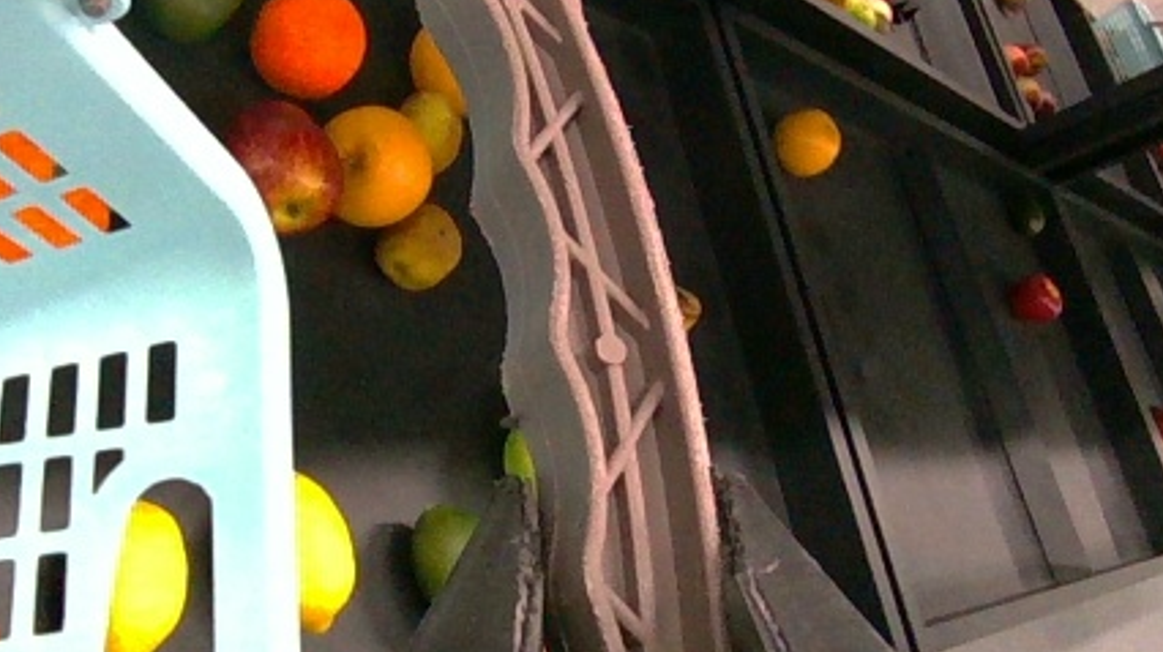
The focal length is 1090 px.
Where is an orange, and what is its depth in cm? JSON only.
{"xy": [309, 34], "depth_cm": 71.7}
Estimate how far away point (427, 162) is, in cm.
74.8
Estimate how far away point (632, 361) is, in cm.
9.6
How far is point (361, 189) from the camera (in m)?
0.720
